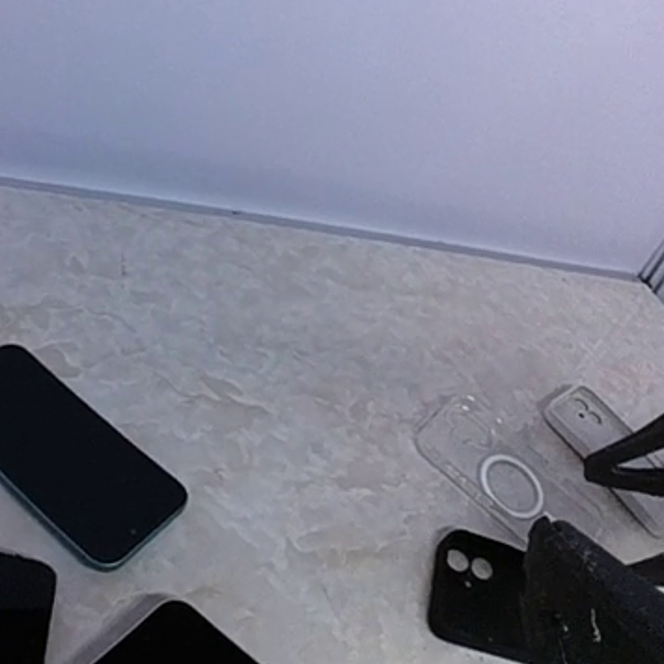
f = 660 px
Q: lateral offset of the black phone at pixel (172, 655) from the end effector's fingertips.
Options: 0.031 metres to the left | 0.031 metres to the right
0.031 metres to the left
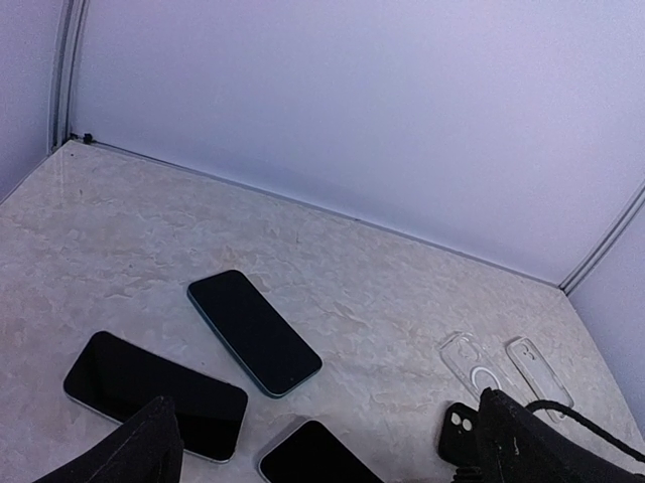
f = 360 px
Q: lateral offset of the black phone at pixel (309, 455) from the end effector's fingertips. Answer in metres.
0.012 metres to the left.
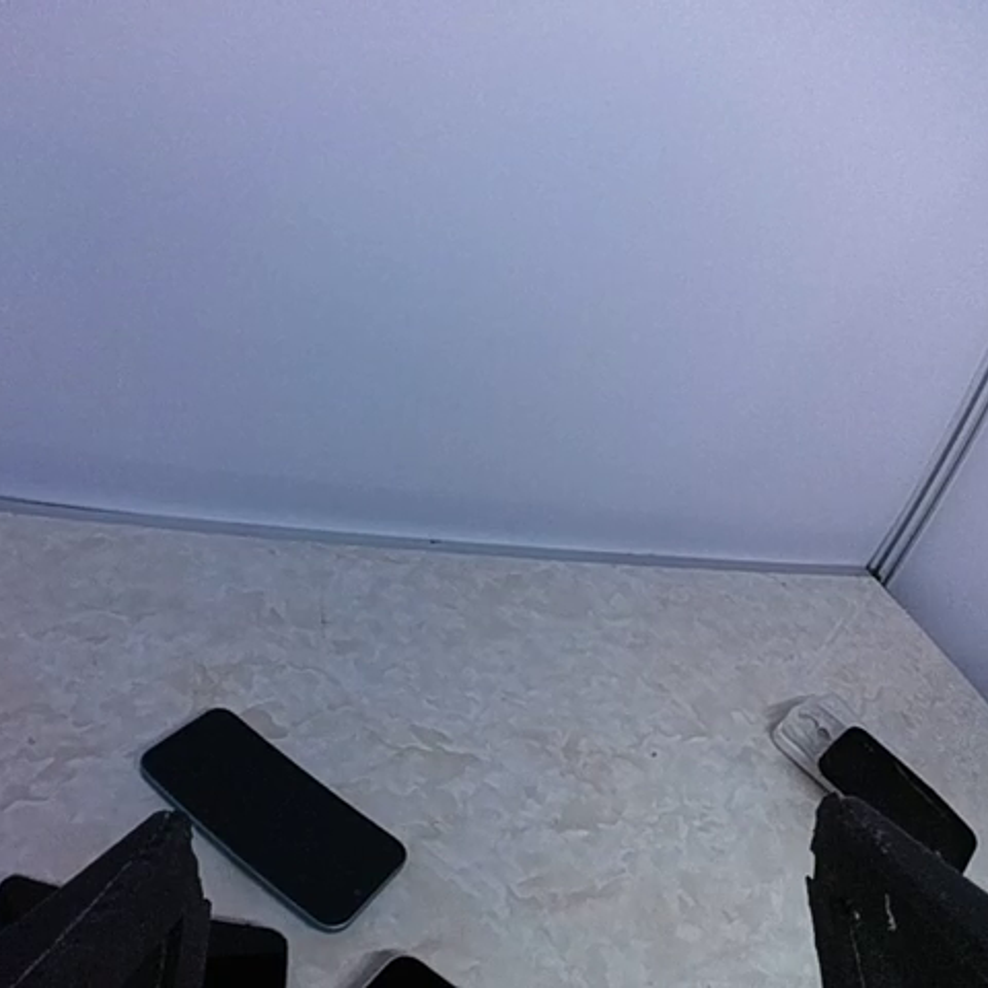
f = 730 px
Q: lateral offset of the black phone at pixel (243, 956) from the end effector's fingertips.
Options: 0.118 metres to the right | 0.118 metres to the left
0.118 metres to the left
